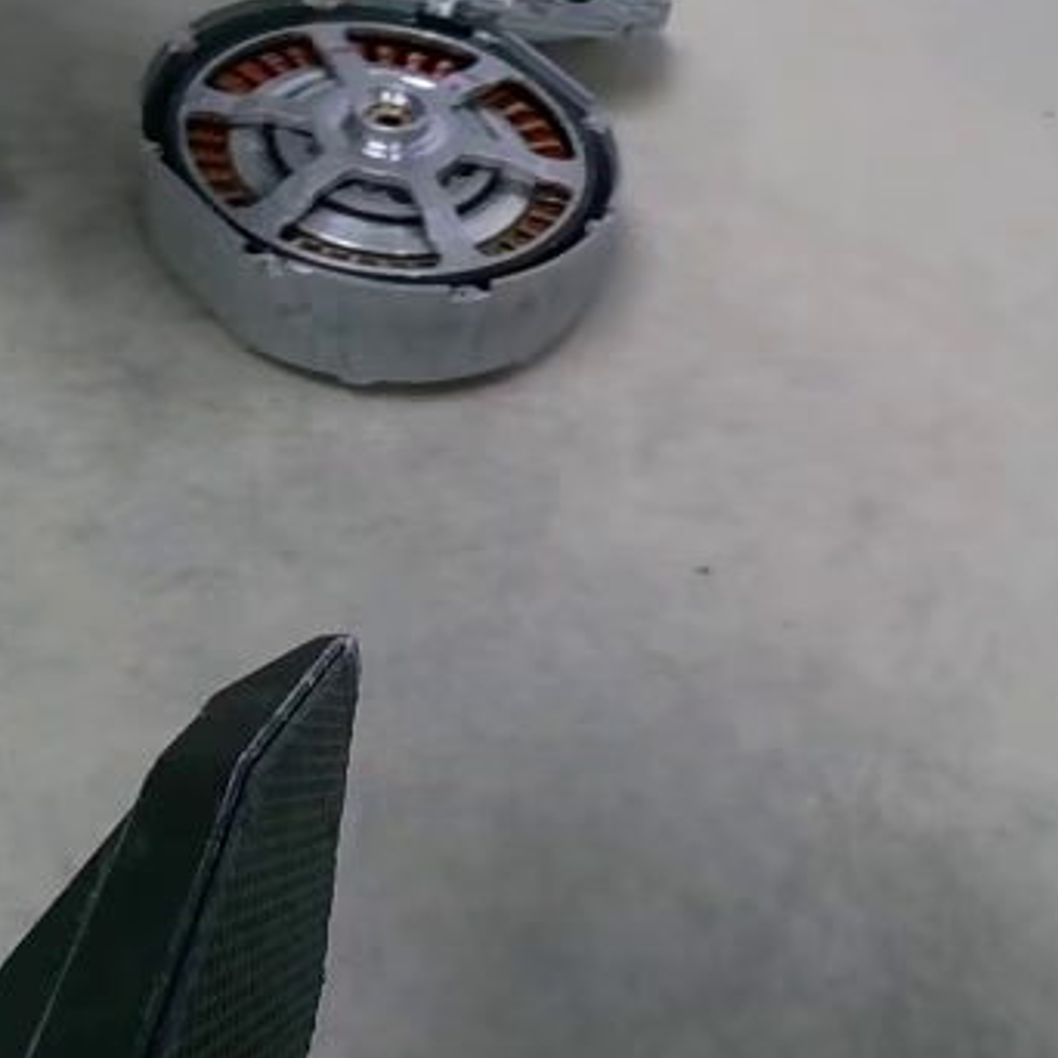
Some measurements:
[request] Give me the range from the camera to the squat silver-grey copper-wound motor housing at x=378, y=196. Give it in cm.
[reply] The camera is 22.1 centimeters from the squat silver-grey copper-wound motor housing at x=378, y=196.
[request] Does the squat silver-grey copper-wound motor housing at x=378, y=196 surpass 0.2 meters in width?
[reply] no
